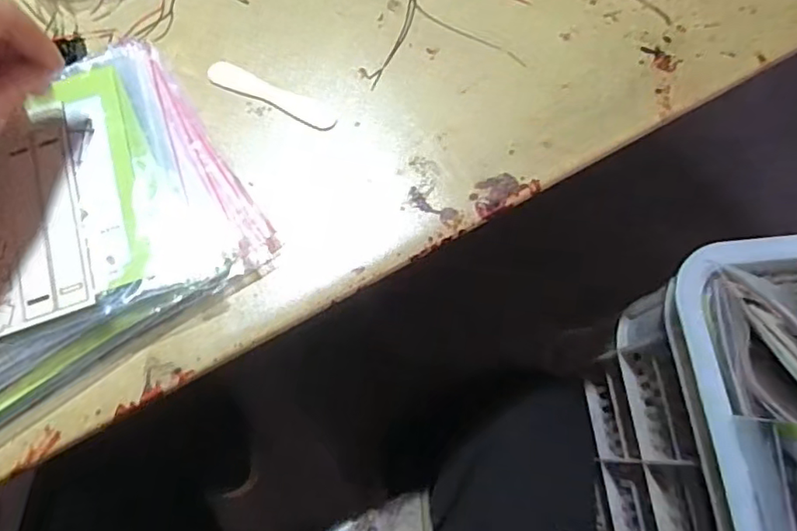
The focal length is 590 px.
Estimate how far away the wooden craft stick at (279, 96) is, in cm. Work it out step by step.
Opposite edges: (209, 68), (336, 124)
Actual size ≈ 9.0 cm
Size in pixels = √((336 − 209)² + (124 − 68)²) = 139 px
Distance from the camera = focal length × actual size / size in pixels = 590 × 9.0 / 139 = 38.2 cm
